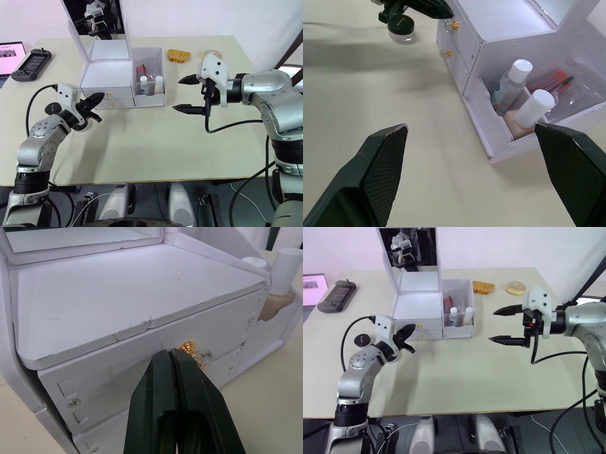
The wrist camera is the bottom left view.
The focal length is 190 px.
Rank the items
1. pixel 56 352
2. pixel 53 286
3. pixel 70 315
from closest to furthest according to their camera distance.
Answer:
pixel 56 352 < pixel 70 315 < pixel 53 286

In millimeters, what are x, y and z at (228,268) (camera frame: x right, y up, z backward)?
(62, 54, -144)

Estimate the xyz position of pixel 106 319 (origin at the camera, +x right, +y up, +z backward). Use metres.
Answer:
(-0.020, 0.008, -0.088)

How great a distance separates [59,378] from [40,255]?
13.0 cm

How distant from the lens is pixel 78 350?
0.244 feet

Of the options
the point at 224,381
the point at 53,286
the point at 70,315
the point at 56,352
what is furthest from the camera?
the point at 224,381

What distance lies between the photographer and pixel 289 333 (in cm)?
23.3

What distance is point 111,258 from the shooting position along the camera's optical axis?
16.8 centimetres

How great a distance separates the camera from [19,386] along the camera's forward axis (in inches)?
2.78

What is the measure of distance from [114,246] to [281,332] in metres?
0.22

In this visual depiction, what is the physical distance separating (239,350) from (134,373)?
10.6 cm

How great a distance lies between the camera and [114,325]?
84 millimetres

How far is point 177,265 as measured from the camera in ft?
0.49

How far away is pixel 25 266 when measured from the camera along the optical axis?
0.495 feet

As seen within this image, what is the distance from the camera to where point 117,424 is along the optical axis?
11.5 centimetres

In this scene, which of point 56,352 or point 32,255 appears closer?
point 56,352

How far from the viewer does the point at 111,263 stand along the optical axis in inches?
6.22

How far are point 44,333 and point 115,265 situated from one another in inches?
3.77

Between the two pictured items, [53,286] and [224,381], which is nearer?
[53,286]

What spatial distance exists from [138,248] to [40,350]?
0.518ft

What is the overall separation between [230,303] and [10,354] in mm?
116

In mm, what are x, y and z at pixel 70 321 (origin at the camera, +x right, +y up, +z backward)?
(-37, 7, -87)

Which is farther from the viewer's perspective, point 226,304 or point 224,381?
point 224,381
